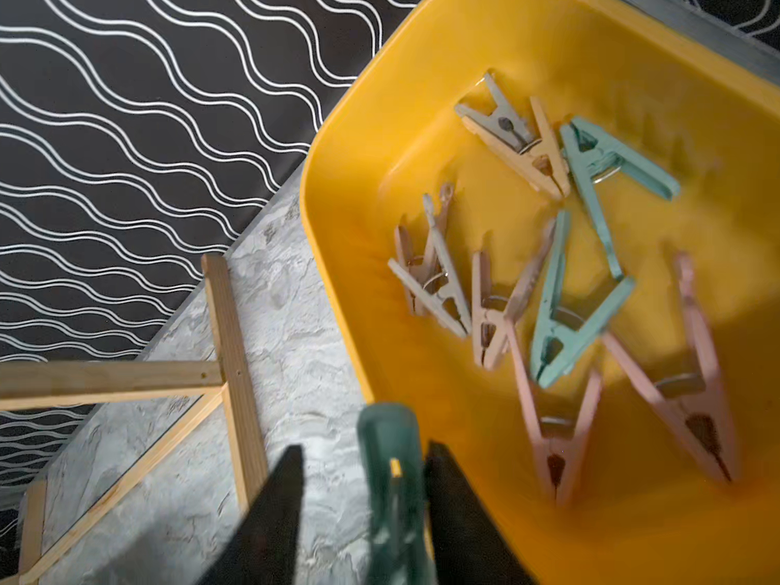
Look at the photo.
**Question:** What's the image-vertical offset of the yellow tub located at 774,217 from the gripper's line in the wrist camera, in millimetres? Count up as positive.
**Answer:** 48

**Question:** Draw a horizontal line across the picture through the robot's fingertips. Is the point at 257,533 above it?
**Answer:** no

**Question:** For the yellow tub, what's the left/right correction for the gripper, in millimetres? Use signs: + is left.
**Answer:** -145

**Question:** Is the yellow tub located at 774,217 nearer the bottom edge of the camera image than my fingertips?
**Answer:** no

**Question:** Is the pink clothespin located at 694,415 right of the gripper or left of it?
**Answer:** right

